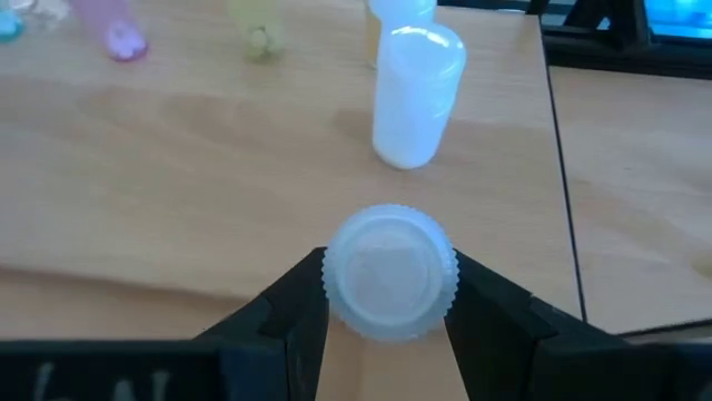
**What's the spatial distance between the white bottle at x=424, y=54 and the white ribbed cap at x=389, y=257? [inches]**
approximately 3.2 inches

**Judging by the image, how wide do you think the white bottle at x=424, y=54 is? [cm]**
approximately 3.2 centimetres

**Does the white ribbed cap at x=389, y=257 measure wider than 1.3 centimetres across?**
yes

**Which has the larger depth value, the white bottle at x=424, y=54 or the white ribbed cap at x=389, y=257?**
the white bottle

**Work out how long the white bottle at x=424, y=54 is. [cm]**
approximately 6.4 centimetres

